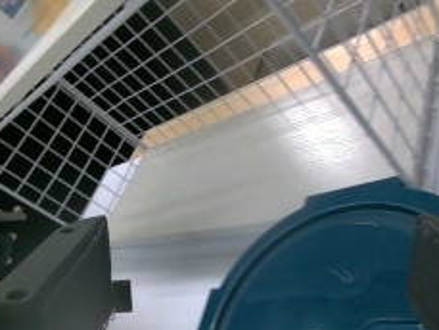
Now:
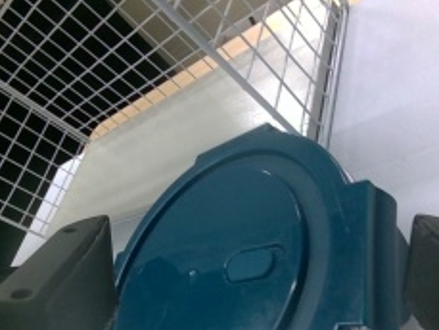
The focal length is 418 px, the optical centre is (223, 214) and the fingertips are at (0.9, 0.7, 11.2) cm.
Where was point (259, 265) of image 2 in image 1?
out of view
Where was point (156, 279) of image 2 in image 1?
out of view
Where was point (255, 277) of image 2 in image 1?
out of view
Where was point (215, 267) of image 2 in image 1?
out of view
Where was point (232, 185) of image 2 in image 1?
[359, 240]
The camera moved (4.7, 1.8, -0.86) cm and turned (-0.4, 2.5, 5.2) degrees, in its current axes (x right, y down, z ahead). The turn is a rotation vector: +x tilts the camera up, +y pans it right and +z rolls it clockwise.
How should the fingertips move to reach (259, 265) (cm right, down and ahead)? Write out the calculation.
Match in image 1: out of view, so can't triangulate
Estimated depth ≈ 14.9 cm
Right of the camera = (x - centre x) · depth / focal length = (259 - 223) · 14.9 / 418 = 1.3 cm
Down from the camera = (y - centre y) · depth / focal length = (265 - 214) · 14.9 / 418 = 1.8 cm
From the fingertips = (right, down, depth) - fingertips = (1.3, 1.8, 14.9) - (0.9, 0.7, 11.2) = (0.4, 1.1, 3.7) cm
Would closing now pinch that exact spot? no
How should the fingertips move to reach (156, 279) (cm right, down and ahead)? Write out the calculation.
Match in image 1: out of view, so can't triangulate
Estimated depth ≈ 19.5 cm
Right of the camera = (x - centre x) · depth / focal length = (156 - 223) · 19.5 / 418 = -3.1 cm
Down from the camera = (y - centre y) · depth / focal length = (279 - 214) · 19.5 / 418 = 3.0 cm
From the fingertips = (right, down, depth) - fingertips = (-3.1, 3.0, 19.5) - (0.9, 0.7, 11.2) = (-4.0, 2.3, 8.3) cm
Would closing now pinch that exact spot? no
